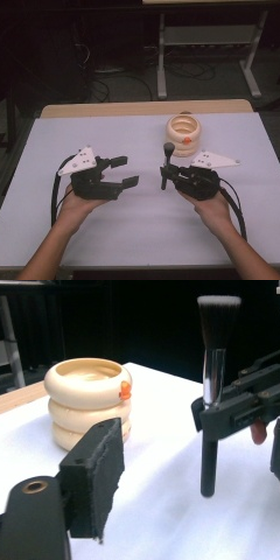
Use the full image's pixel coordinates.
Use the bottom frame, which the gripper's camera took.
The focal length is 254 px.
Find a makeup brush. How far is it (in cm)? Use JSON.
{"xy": [213, 372], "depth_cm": 16.7}
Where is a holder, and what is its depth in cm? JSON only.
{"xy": [89, 399], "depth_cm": 27.4}
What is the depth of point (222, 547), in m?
0.234
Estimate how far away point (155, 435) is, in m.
0.374
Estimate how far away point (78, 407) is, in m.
0.281
